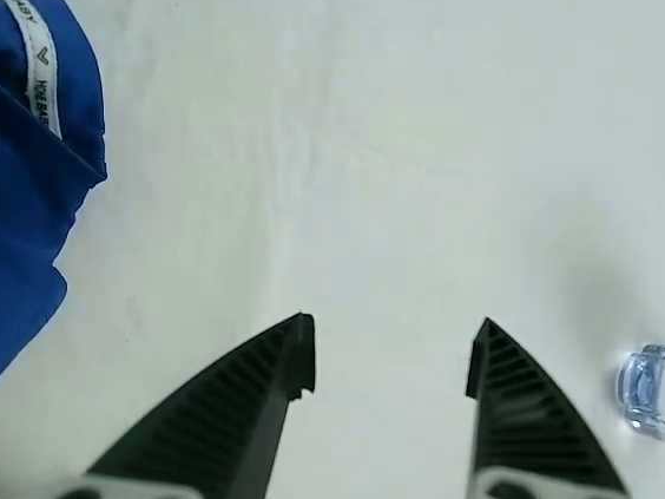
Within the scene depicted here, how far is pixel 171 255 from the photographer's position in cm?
25.0

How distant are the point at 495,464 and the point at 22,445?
21.6cm

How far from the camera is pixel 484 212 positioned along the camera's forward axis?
310 mm

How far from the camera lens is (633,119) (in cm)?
35.6

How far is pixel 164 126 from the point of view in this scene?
0.253m

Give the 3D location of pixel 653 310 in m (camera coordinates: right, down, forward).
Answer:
(0.212, 0.041, 0.348)

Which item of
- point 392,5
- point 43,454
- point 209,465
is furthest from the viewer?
point 392,5

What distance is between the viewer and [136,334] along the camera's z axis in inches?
9.54

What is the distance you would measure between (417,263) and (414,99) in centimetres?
9.2

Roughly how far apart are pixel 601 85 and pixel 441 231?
0.159 m

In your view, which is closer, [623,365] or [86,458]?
[86,458]

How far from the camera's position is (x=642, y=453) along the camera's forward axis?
33.4 centimetres

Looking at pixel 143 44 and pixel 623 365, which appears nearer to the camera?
pixel 143 44

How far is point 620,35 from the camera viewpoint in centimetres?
35.8

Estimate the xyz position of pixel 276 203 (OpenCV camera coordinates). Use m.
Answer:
(-0.028, -0.023, 0.268)

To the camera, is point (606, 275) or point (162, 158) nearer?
point (162, 158)

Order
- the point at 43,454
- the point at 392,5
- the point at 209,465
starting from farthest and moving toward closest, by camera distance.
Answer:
1. the point at 392,5
2. the point at 43,454
3. the point at 209,465

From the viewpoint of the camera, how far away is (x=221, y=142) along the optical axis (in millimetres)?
261

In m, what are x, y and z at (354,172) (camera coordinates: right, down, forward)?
(0.012, -0.041, 0.284)

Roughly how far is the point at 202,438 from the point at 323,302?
18.3 centimetres

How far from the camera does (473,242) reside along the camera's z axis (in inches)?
12.05

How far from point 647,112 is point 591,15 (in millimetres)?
76

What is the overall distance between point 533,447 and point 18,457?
8.69 inches
